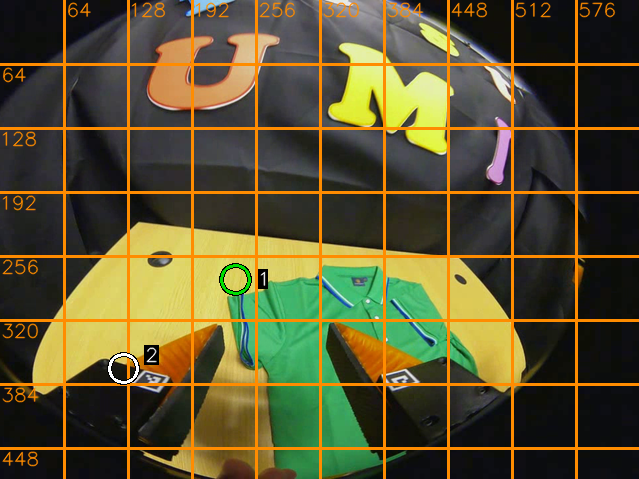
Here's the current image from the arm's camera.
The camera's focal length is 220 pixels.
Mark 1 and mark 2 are 30.8 cm apart.
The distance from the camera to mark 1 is 34.6 cm.
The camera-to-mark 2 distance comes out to 4.5 cm.
